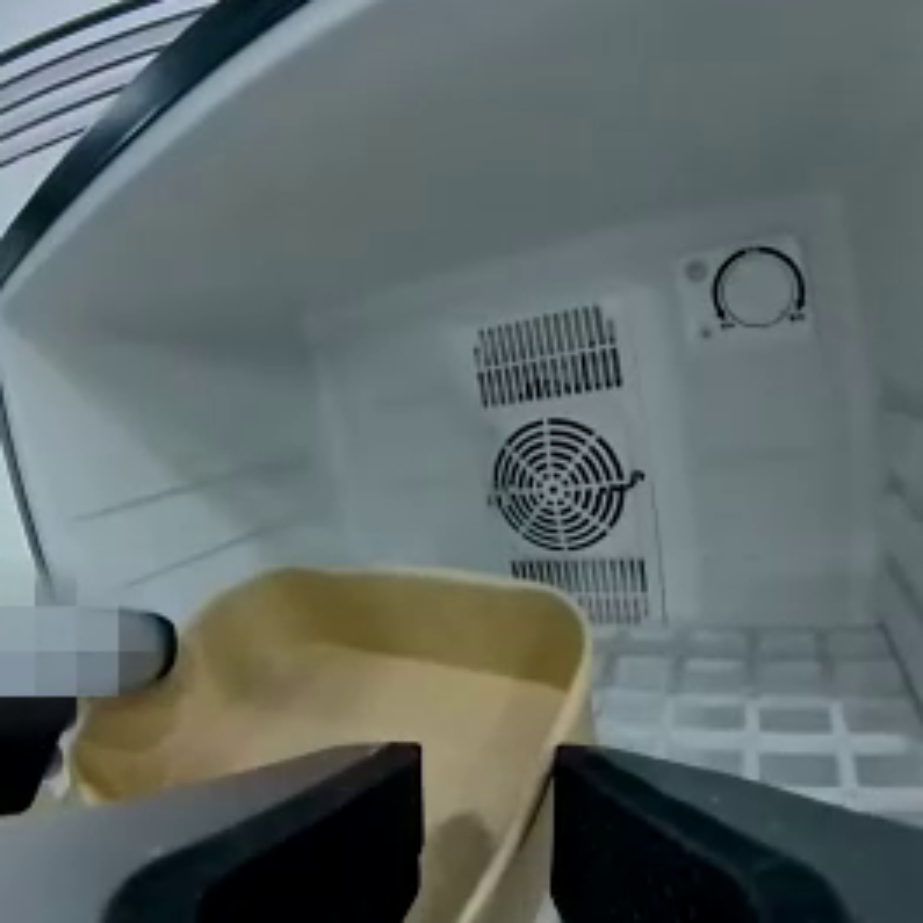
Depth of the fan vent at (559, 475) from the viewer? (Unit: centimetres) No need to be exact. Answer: 30 centimetres or so.
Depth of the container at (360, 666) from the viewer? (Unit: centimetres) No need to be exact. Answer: 18 centimetres or so.
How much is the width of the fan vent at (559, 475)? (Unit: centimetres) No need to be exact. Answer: Around 8 centimetres, I'd say.
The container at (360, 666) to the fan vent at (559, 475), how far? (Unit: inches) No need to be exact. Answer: Around 7 inches, point to point.
